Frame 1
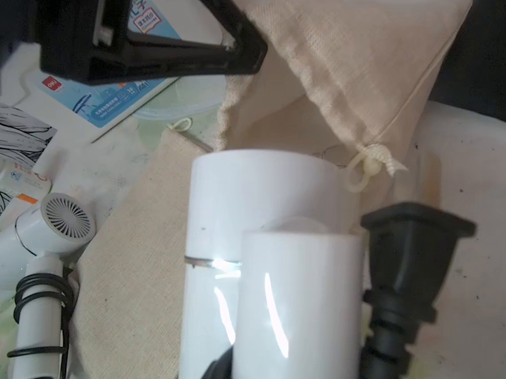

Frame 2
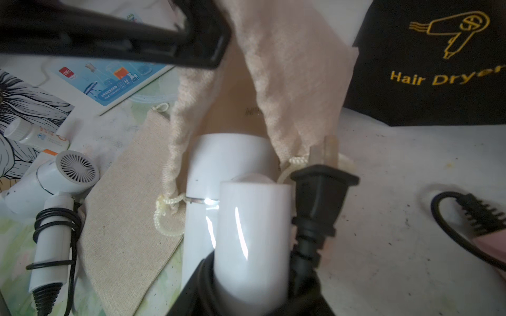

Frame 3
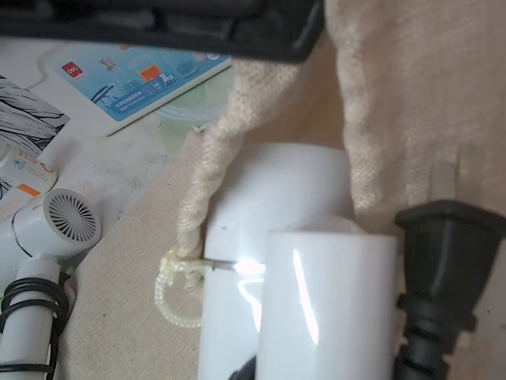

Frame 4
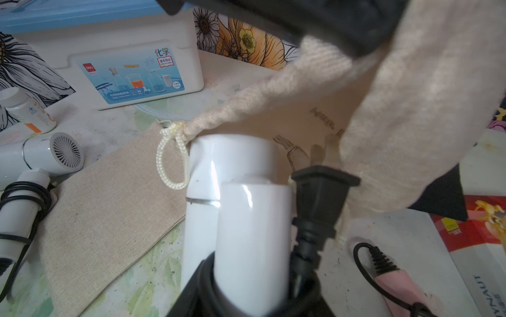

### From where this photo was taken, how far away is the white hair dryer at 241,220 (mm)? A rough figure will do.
68

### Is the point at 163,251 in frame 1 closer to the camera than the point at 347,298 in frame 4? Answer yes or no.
No

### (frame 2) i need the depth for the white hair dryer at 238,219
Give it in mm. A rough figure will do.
68

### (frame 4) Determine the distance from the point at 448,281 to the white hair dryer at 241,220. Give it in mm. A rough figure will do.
301

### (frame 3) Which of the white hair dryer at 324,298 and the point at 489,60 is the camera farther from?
point at 489,60

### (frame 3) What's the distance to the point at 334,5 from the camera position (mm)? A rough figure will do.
65

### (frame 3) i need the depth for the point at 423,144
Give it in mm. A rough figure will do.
87

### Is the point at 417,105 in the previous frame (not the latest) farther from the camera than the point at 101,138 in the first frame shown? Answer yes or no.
No

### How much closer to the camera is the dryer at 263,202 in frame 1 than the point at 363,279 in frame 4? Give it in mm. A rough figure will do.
128

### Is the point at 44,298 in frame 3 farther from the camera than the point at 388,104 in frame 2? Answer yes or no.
Yes

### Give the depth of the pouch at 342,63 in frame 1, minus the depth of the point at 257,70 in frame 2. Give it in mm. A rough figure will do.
60

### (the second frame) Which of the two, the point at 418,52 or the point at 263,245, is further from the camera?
point at 418,52

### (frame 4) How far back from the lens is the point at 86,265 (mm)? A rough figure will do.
233

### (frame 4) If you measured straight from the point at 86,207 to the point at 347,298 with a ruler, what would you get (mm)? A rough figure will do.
385

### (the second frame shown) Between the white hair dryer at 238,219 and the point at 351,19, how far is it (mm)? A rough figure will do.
347

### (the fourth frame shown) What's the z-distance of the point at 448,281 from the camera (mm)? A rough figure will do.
211

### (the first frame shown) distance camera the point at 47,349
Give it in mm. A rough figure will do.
300

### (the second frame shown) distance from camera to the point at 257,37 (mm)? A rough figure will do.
78

